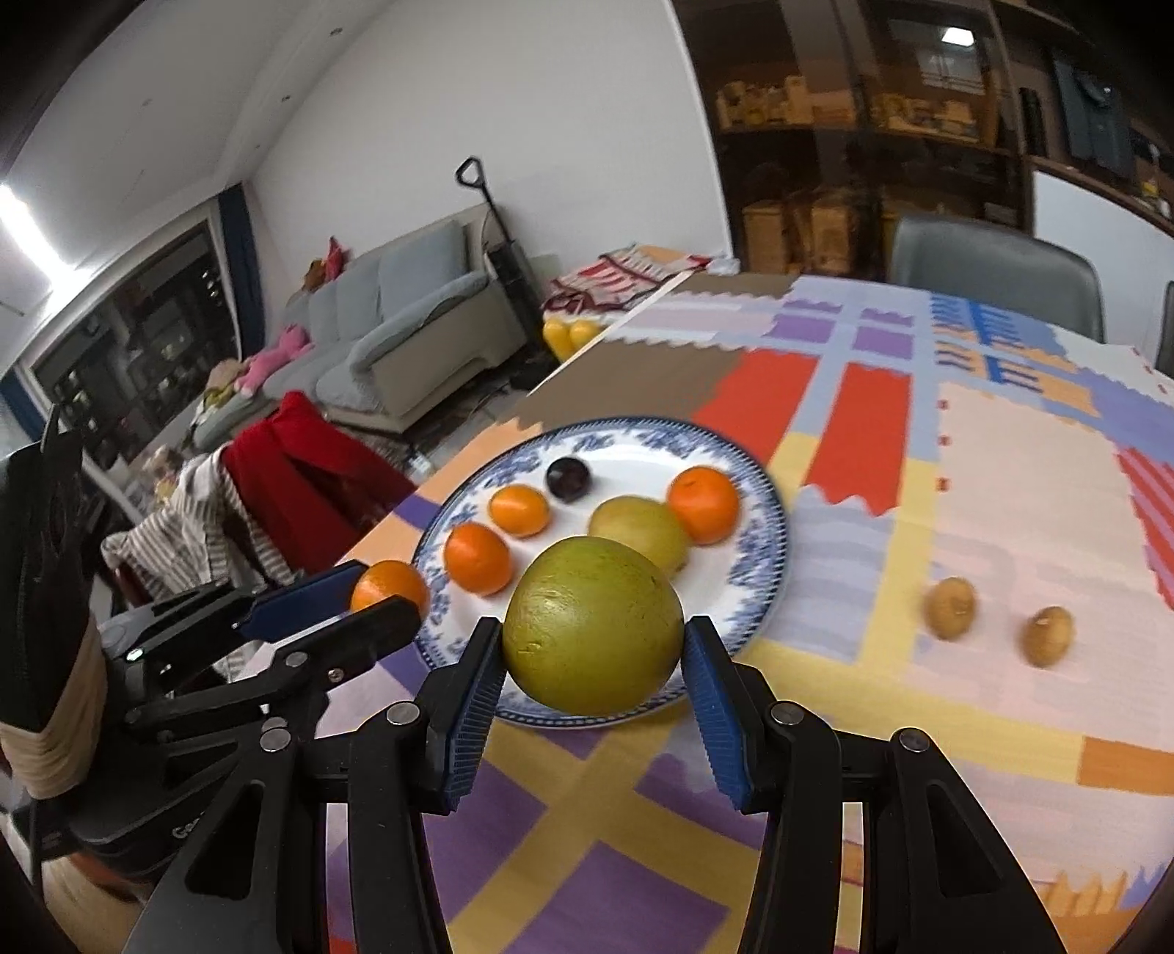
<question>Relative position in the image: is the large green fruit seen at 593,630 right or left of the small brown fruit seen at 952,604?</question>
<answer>left</answer>
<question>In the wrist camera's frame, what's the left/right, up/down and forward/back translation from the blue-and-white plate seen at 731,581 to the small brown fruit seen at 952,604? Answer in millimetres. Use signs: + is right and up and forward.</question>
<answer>(89, -7, -59)</answer>
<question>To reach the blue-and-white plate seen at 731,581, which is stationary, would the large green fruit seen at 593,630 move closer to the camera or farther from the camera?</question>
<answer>farther</answer>
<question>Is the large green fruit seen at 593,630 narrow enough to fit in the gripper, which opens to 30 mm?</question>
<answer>No</answer>
